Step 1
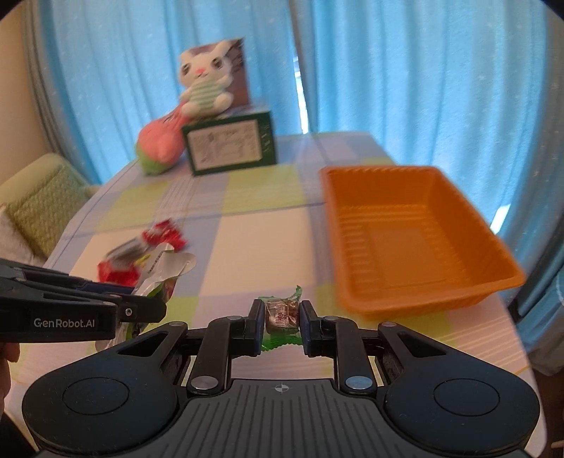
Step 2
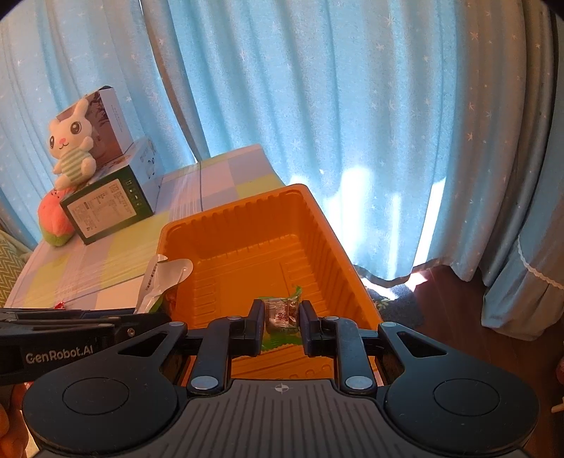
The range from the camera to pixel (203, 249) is 37.7cm.
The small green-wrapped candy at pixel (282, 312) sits 12.9cm from the camera.
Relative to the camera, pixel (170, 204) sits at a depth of 54.3cm.
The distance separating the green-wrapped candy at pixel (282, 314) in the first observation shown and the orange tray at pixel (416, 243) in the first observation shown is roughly 29.6cm.
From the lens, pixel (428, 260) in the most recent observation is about 109.7cm away.
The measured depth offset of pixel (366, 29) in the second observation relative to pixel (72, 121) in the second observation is 11.5cm.
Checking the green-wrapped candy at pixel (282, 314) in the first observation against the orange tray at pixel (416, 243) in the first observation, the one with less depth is the green-wrapped candy.
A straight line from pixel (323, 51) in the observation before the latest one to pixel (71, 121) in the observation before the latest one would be 133.7cm long.
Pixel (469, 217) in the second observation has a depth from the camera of 89.3cm.
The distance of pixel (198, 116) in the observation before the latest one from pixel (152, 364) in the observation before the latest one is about 58.1cm.
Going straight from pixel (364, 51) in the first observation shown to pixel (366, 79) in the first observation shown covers 9.4cm.
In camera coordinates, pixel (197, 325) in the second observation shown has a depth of 30.1cm.
